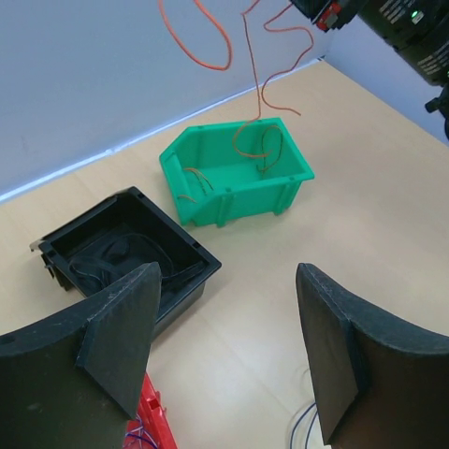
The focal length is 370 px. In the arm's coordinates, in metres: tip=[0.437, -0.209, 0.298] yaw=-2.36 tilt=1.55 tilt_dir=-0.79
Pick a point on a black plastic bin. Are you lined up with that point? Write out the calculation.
Black plastic bin: pixel (123, 233)
Going straight down, the gripper lands at: (192, 414)
Error right in the picture ≈ -0.104 m
Error up in the picture ≈ 0.203 m
Picture right, in the arm's axes = (cos(yaw), sin(yaw)) = (cos(-2.36), sin(-2.36)) = (-0.710, -0.704)
Picture up, in the arm's axes = (-sin(yaw), cos(yaw)) = (0.704, -0.710)
Move = error right × picture right + error up × picture up = -0.104 × (-0.710, -0.704) + 0.203 × (0.704, -0.710) = (0.217, -0.071) m
New position = tip + move = (0.437, -0.209) + (0.217, -0.071) = (0.654, -0.280) m
Distance to move = √(0.217² + (-0.071)²) = 0.228 m
Lined up (within 0.02 m)? 0.228 ≥ 0.02, so no
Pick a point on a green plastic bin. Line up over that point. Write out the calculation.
Green plastic bin: pixel (238, 186)
Going straight down, the gripper lands at: (192, 414)
Error right in the picture ≈ 0.032 m
Error up in the picture ≈ 0.238 m
Picture right, in the arm's axes = (cos(yaw), sin(yaw)) = (cos(-2.36), sin(-2.36)) = (-0.710, -0.704)
Picture up, in the arm's axes = (-sin(yaw), cos(yaw)) = (0.704, -0.710)
Move = error right × picture right + error up × picture up = 0.032 × (-0.710, -0.704) + 0.238 × (0.704, -0.710) = (0.145, -0.192) m
New position = tip + move = (0.437, -0.209) + (0.145, -0.192) = (0.582, -0.401) m
Distance to move = √(0.145² + (-0.192)²) = 0.241 m
Lined up already (within 0.02 m)? 0.241 ≥ 0.02, so no
